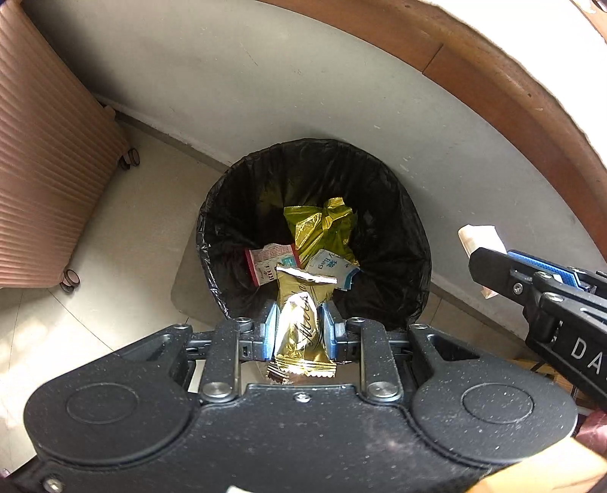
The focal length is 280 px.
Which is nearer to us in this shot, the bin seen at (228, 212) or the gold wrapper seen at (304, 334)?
the gold wrapper
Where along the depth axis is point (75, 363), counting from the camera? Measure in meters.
~0.608 m
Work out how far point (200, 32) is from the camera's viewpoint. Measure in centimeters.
~25.4 cm
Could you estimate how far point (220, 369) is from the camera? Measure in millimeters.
~67 mm
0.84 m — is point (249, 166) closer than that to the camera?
yes
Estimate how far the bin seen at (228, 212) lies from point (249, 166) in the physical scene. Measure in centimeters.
~6.6 cm
